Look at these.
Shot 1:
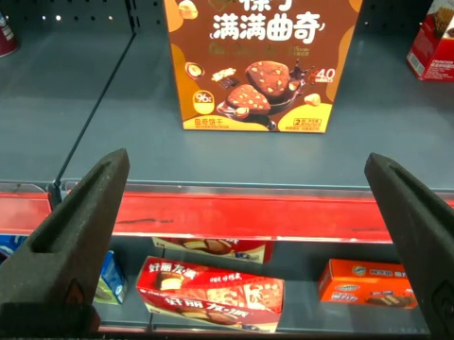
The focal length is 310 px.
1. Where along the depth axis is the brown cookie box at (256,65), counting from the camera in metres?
about 0.246 m
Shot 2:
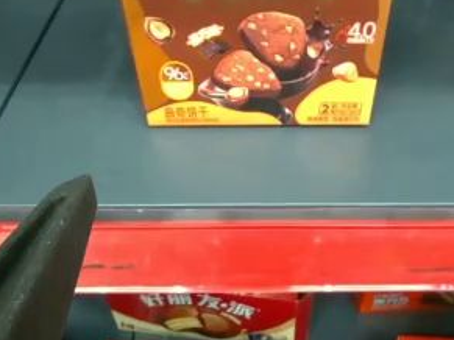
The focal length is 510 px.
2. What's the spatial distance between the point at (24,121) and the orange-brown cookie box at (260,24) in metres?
about 0.169 m
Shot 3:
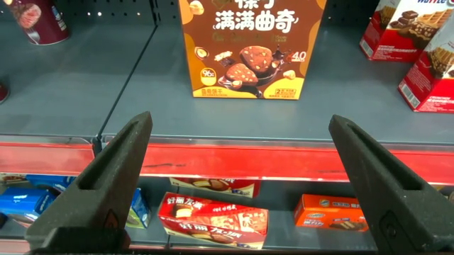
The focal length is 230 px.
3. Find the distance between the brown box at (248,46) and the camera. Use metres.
about 0.246 m
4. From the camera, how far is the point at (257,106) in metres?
about 0.293 m
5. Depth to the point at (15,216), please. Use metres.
about 0.537 m
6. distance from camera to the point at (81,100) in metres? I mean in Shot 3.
about 0.309 m
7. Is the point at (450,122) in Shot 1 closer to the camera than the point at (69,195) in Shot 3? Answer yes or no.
no
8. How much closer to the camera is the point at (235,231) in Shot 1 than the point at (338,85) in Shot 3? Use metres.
0.056 m
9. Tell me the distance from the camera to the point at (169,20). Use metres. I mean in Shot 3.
about 0.457 m
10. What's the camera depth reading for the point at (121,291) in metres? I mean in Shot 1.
about 0.607 m
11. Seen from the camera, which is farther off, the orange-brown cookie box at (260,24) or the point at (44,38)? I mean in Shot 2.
the point at (44,38)
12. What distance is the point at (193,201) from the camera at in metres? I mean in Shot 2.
about 0.275 m
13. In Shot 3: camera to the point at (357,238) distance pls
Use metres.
about 0.583 m
